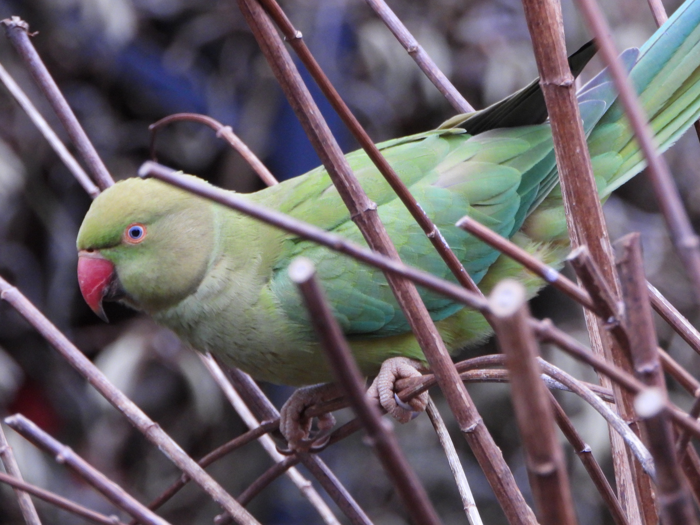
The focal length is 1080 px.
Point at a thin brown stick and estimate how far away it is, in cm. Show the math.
Pixel: (312, 233)
Edge pixels: (141, 166), (486, 306)
Span in the image = sqrt((486 - 141)^2 + (306 - 166)^2) = 372 px
Actual span: about 15.5 cm
Depth = focal length * actual span / span in the image = 1080 * 15.5 / 372 = 45.0 cm
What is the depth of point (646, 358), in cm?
46.0
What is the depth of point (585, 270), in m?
0.469
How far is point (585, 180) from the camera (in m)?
0.562
